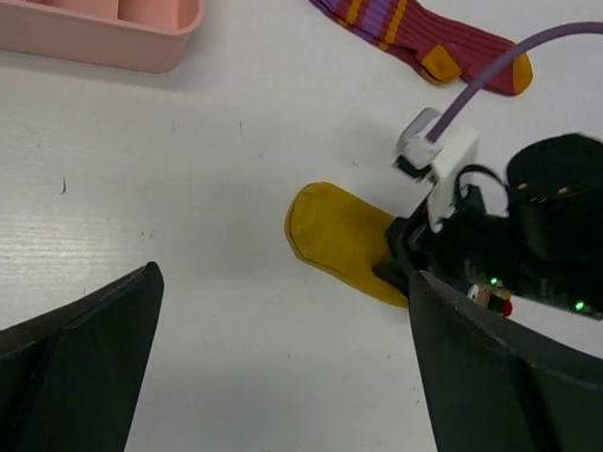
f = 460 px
| the point at (x=182, y=247) / the point at (x=115, y=152) distance (m) | 0.10 |
| the point at (x=240, y=100) depth value (m) | 0.45 |
| nearer to lens (the point at (x=182, y=247) / the point at (x=488, y=439)) | point at (x=488, y=439) |
| estimated 3D distance, the point at (x=488, y=439) to the point at (x=467, y=135) (m) | 0.28 |
| the point at (x=467, y=135)/the point at (x=115, y=152) closer to camera | point at (x=467, y=135) |
| Euclidean the point at (x=240, y=100)–the point at (x=527, y=248) (m) | 0.29 |
| the point at (x=527, y=248) distance to camera (m) | 0.30 |
